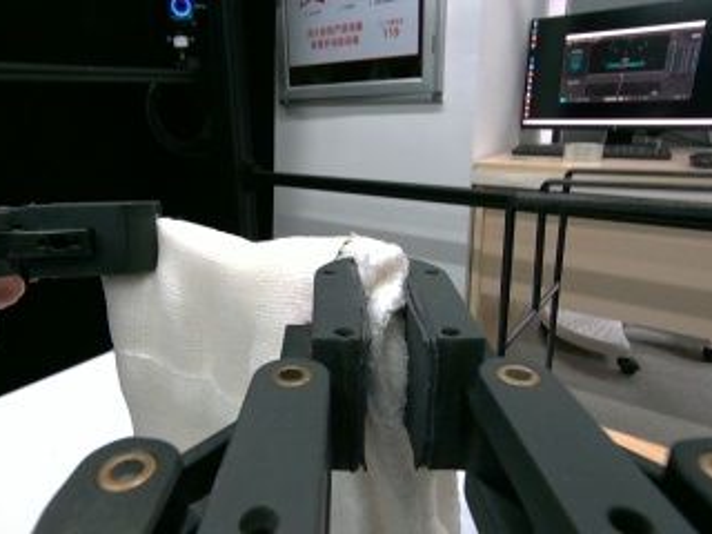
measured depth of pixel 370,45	5 ft
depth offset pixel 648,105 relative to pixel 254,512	5 ft
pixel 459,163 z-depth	5 ft
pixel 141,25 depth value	5 ft
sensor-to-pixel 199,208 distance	6 ft
